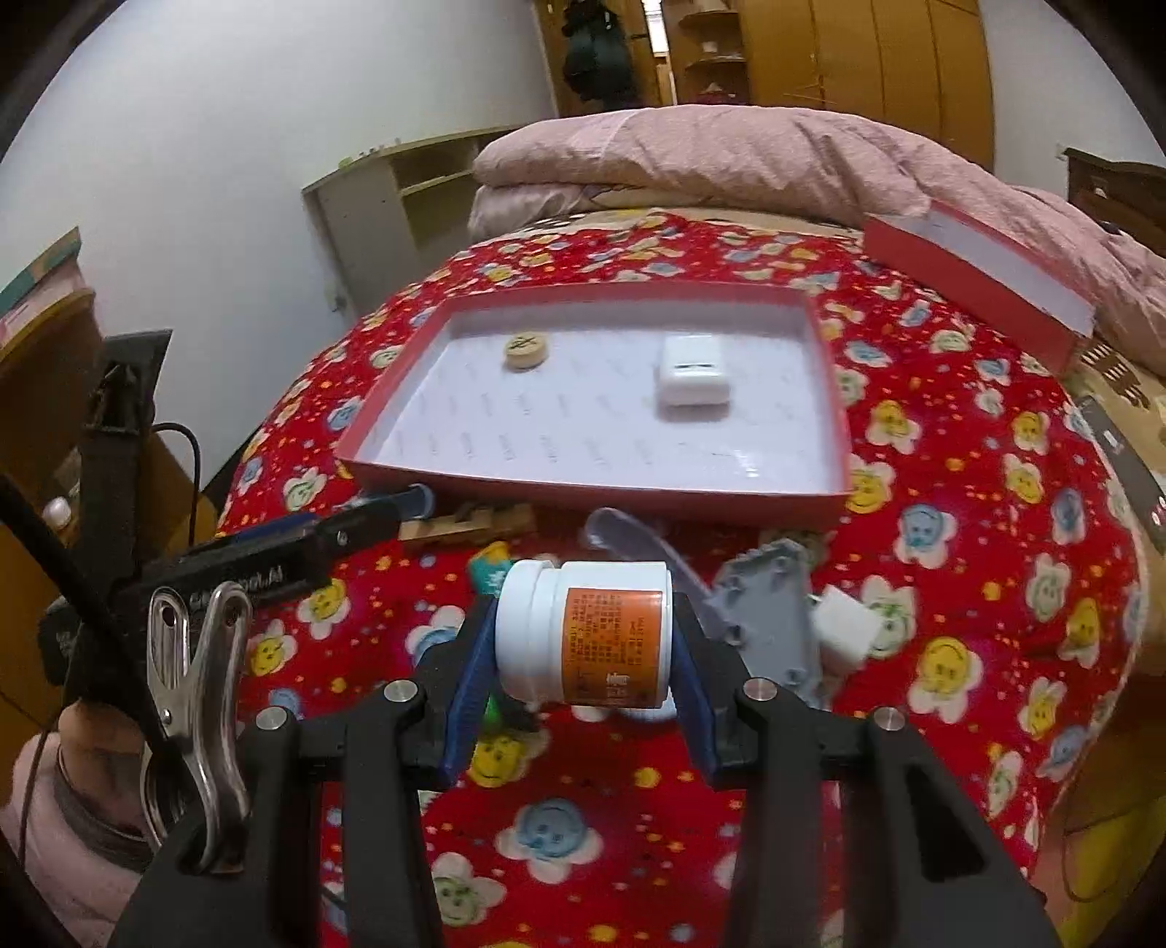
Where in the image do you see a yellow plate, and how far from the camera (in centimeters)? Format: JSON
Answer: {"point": null, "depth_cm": null}
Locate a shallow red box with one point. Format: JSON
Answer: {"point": [584, 489]}
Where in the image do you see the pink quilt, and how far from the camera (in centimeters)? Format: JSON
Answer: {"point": [729, 161], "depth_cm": 59.6}
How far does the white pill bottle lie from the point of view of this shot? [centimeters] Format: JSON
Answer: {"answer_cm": 10.1}
